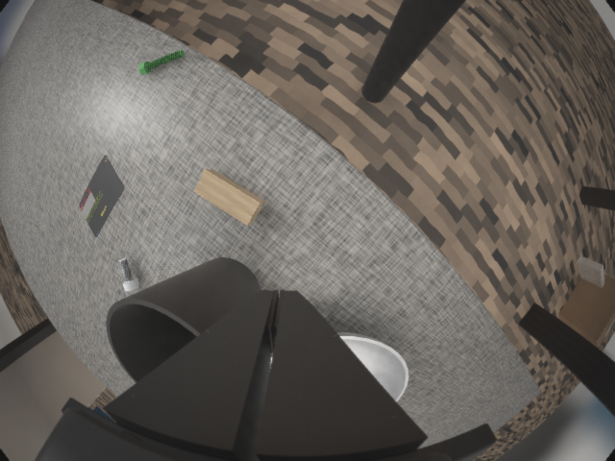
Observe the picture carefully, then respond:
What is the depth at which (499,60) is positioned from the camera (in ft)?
2.053

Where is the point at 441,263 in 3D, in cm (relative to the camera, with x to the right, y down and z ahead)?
(12.1, 3.0, 18.7)

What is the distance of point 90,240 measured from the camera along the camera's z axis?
20.2 cm

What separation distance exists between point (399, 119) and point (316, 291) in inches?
30.53

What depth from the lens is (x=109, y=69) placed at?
0.158m

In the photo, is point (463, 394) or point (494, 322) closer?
point (494, 322)

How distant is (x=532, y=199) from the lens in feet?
2.466

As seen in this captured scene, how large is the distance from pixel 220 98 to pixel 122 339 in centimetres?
19.6

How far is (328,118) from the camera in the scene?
0.751 m

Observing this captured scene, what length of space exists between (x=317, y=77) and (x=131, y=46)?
0.703m

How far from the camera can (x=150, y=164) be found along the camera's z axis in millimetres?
181

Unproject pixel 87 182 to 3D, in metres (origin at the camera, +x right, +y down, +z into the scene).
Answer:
(-0.261, -0.056, 0.187)

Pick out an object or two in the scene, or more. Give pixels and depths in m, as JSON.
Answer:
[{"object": "block", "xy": [229, 196], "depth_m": 0.167}, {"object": "bolt", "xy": [128, 275], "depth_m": 0.194}, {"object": "cup", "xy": [184, 303], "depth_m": 0.099}, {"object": "card", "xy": [101, 196], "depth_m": 0.189}]

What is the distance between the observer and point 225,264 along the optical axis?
0.571 ft

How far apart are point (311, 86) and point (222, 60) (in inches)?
15.24

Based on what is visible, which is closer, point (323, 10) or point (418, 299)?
point (418, 299)

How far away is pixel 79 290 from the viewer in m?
0.221

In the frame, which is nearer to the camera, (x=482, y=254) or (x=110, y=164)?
(x=110, y=164)
